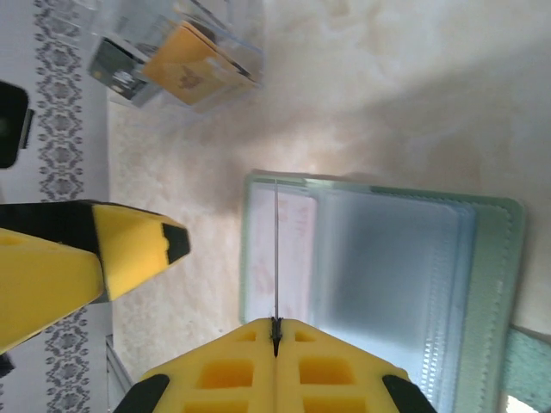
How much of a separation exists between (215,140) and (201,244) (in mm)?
93

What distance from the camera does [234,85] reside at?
226mm

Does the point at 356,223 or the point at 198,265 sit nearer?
the point at 356,223

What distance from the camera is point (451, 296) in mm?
117

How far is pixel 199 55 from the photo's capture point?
21.0cm

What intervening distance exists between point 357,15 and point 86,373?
0.776m

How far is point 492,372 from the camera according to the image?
4.30 inches

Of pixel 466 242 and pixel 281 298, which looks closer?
pixel 466 242

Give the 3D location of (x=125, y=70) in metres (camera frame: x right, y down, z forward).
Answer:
(-0.128, -0.119, 0.286)

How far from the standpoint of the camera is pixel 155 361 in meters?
0.419

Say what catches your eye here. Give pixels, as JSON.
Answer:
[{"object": "clear plastic tray", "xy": [185, 64]}]

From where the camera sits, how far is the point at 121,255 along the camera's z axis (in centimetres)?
19.4

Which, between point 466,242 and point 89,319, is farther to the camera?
point 89,319

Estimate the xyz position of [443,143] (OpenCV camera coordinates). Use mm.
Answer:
(62, -25, 124)

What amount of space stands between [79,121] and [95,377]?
1.663 feet

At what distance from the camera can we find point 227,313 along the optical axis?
0.864 feet

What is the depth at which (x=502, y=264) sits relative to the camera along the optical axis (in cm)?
10.8

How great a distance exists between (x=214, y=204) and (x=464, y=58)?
0.663 feet
